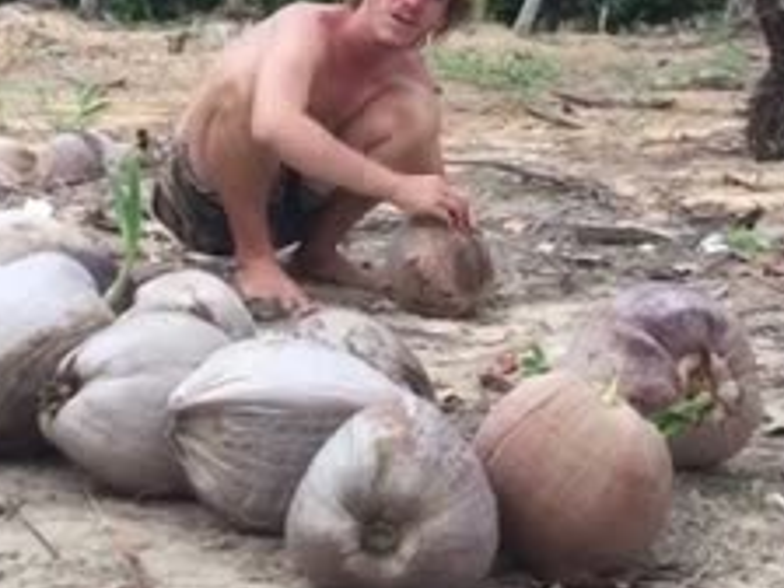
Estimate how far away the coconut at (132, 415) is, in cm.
245.5
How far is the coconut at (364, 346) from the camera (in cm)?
257.8
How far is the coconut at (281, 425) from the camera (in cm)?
228.3
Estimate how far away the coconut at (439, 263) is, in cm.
374.4
